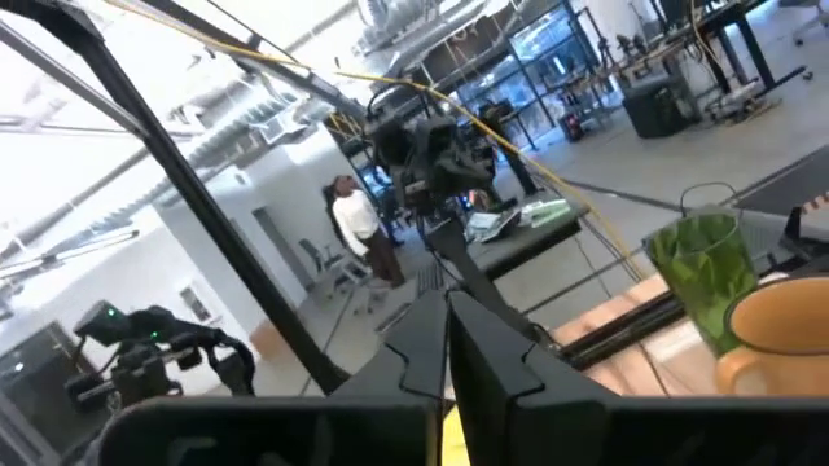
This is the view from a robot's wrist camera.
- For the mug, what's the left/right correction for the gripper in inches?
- Right by 13.2 inches.
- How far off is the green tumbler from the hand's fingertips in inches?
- 16.7 inches.
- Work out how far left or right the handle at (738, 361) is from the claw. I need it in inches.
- Right by 11.0 inches.
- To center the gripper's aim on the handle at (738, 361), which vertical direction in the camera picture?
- Down.
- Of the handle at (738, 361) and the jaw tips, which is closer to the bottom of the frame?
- The handle at (738, 361).
